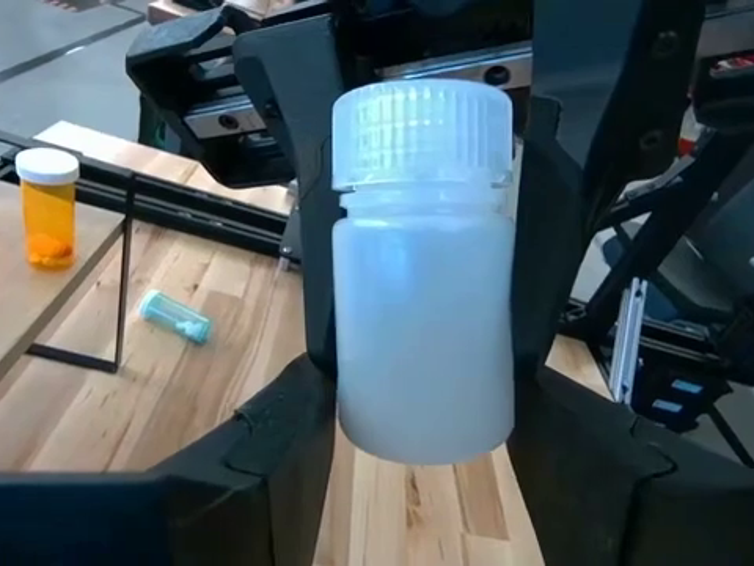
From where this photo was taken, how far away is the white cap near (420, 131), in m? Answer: about 0.082 m
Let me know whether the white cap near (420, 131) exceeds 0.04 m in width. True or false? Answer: false
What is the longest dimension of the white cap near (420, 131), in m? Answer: about 0.031 m
